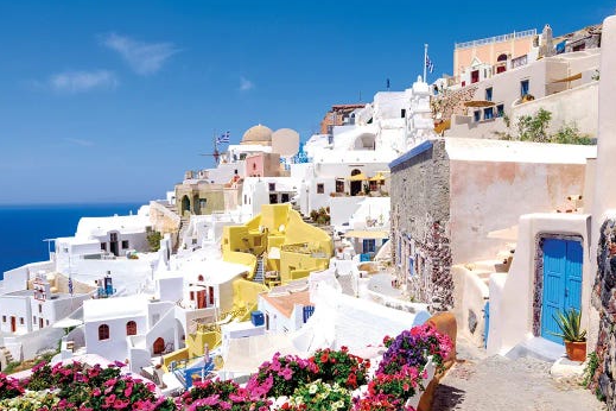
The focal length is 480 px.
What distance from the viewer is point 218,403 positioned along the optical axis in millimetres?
6421

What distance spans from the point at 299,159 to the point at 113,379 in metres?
53.1

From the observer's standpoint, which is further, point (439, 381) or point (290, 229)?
point (290, 229)

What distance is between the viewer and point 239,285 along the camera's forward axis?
102ft

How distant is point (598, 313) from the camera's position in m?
8.43

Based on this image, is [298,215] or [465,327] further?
[298,215]

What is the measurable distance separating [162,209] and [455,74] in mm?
38263

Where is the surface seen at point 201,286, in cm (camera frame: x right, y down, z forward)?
(-683, 526, 3167)

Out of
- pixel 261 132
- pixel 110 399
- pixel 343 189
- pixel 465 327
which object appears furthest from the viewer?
pixel 261 132

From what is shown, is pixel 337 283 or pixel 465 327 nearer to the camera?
pixel 465 327

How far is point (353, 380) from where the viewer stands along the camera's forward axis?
698 cm

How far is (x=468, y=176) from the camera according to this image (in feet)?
47.1

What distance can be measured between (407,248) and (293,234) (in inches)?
606

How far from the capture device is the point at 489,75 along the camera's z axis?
42.9 meters

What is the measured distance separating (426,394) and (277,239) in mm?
28614

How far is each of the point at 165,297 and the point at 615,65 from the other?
3005 centimetres

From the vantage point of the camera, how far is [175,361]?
27000 millimetres

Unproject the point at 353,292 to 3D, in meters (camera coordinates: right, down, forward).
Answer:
(1.98, 3.79, 20.82)

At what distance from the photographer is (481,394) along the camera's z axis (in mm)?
8067

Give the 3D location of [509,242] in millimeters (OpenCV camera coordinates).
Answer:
(6522, 1208, 15163)

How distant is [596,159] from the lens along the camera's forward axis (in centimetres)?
951

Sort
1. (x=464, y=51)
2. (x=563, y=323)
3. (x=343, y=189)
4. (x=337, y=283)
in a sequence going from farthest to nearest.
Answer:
(x=464, y=51) → (x=343, y=189) → (x=337, y=283) → (x=563, y=323)

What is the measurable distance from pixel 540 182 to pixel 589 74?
18.5 metres
